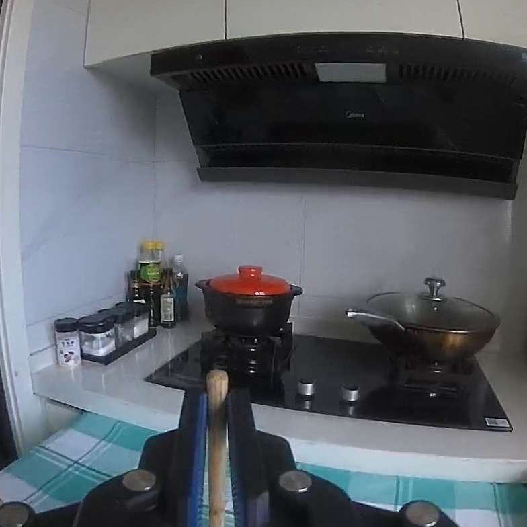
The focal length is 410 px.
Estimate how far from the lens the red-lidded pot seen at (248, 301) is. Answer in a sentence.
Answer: The range from the camera to the red-lidded pot seen at (248, 301) is 89.0 centimetres.
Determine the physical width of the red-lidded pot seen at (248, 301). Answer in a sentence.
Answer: The width across the red-lidded pot seen at (248, 301) works out to 21.8 centimetres.
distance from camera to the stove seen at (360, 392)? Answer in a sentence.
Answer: In camera coordinates, the stove seen at (360, 392) has a depth of 78.3 centimetres.
